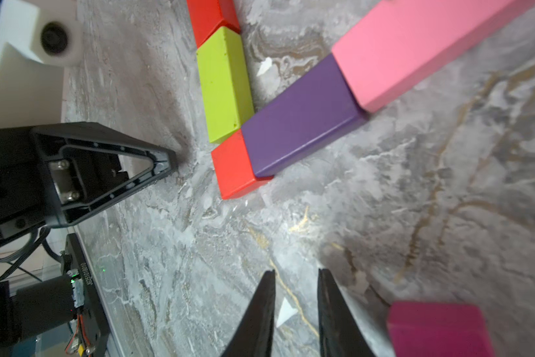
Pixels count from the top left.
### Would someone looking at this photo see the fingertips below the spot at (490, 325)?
no

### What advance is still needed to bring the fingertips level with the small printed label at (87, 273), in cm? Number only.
15.1

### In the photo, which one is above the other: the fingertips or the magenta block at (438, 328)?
the fingertips

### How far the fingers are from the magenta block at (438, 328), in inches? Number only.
2.0

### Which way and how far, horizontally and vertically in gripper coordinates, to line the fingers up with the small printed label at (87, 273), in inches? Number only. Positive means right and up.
(-12.3, -7.7)

